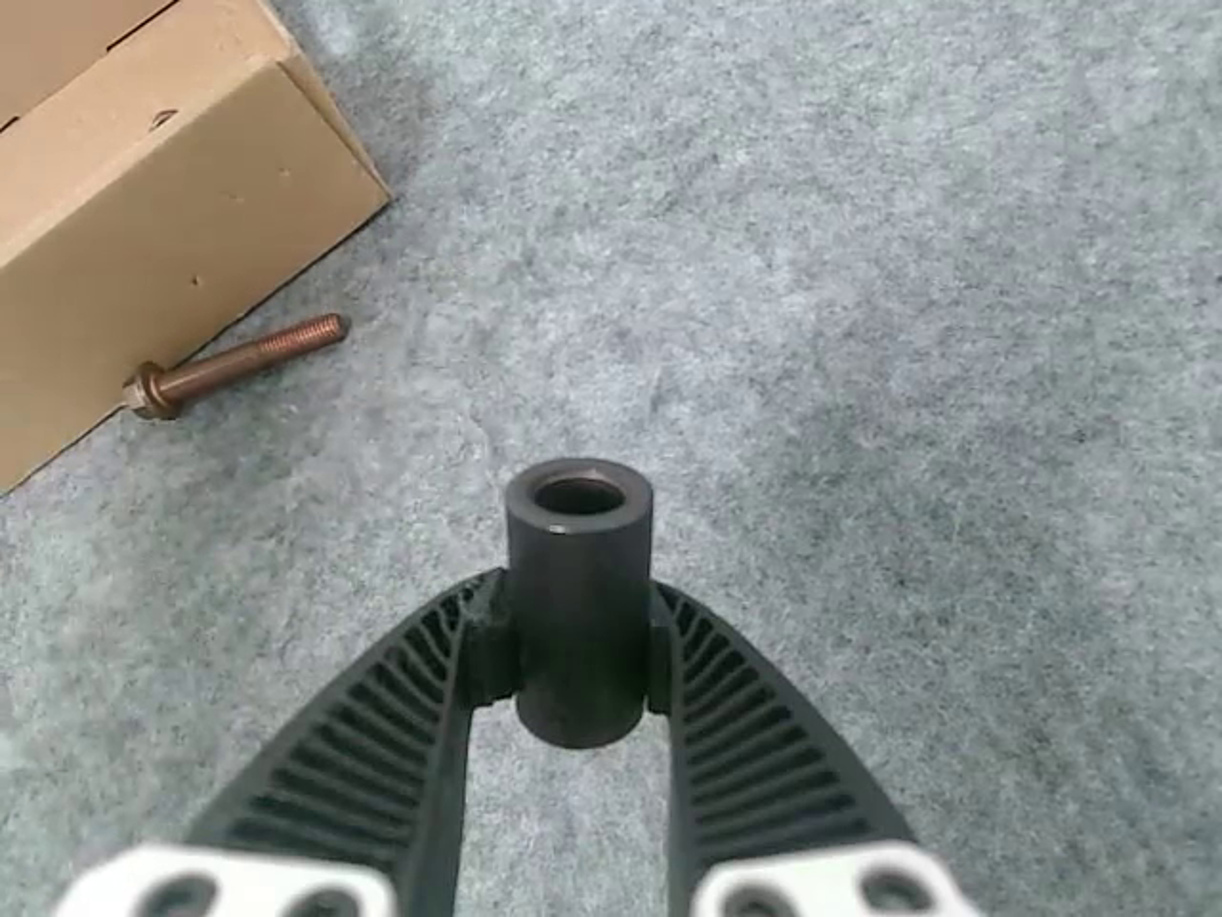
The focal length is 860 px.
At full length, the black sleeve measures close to 4.2 cm.
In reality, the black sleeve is 1.9 cm wide.
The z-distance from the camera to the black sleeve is 11.1 cm.
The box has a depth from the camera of 25.0 cm.
